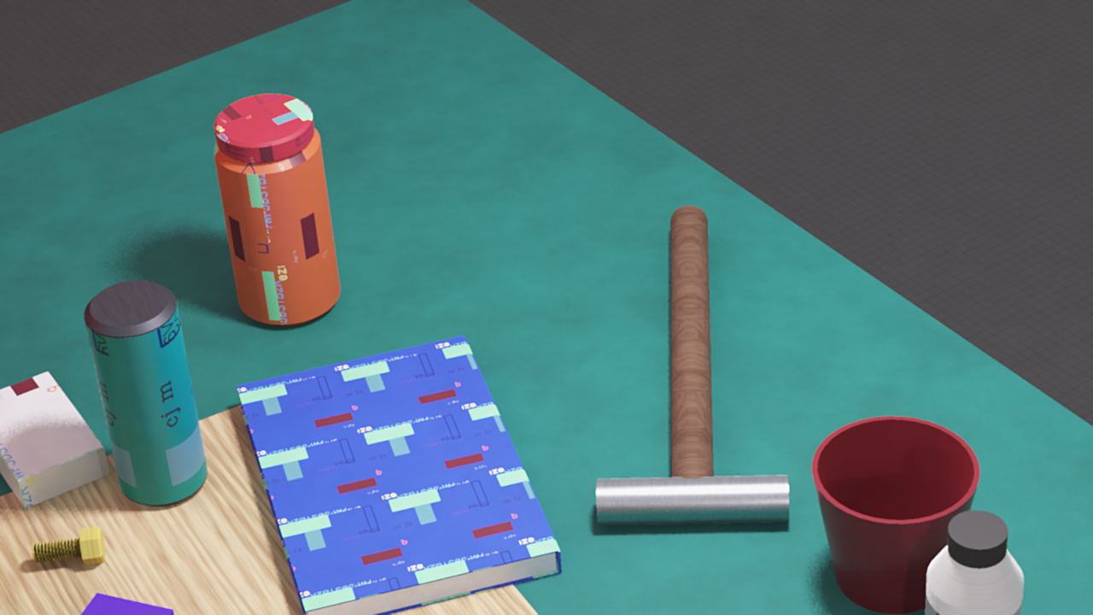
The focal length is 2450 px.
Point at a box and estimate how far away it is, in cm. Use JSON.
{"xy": [45, 442], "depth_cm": 148.2}
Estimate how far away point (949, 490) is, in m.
1.36
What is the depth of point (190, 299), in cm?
163.4
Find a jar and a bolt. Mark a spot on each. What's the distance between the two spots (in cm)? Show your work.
Jar: pixel (276, 209), depth ≈ 154.1 cm
Bolt: pixel (73, 547), depth ≈ 141.8 cm
Offset across the image ≈ 22.5 cm
Depth offset = 154.1 - 141.8 = 12.3 cm
Straight-line distance = sqrt(offset across the image^2 + depth offset^2) = sqrt(22.5^2 + 12.3^2) = 25.6 cm
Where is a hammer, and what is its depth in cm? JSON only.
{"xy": [692, 416], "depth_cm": 146.2}
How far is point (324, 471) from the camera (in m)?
1.45
